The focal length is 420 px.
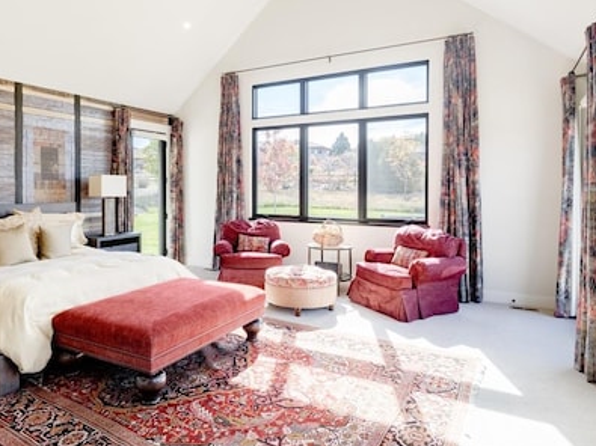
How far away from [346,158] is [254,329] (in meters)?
3.20

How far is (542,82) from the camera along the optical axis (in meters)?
5.04

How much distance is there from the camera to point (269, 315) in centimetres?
440

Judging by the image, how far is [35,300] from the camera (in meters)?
2.65

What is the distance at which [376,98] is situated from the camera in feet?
19.0

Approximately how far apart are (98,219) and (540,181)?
18.7 feet

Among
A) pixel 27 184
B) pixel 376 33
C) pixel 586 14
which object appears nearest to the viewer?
pixel 586 14

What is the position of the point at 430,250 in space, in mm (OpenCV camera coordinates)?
(1419, 289, 4896)

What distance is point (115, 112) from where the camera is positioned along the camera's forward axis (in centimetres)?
587

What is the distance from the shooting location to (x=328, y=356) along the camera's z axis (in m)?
3.43

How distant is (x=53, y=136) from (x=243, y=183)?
112 inches

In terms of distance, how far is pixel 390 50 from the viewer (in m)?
5.60

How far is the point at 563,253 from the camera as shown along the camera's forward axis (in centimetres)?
490

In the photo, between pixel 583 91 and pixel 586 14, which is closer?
pixel 586 14

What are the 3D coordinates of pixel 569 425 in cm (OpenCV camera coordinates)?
(148, 112, 265)

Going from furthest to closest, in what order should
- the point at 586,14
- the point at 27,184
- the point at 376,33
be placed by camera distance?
the point at 376,33, the point at 27,184, the point at 586,14

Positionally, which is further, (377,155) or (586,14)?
(377,155)

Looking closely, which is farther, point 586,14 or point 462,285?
point 462,285

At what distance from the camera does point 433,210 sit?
5.57m

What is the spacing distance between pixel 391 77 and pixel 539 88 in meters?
1.65

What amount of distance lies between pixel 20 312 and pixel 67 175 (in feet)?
10.7

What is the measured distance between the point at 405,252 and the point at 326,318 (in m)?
1.27

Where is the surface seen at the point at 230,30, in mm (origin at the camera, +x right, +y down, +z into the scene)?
(-1060, -2966, 6170)
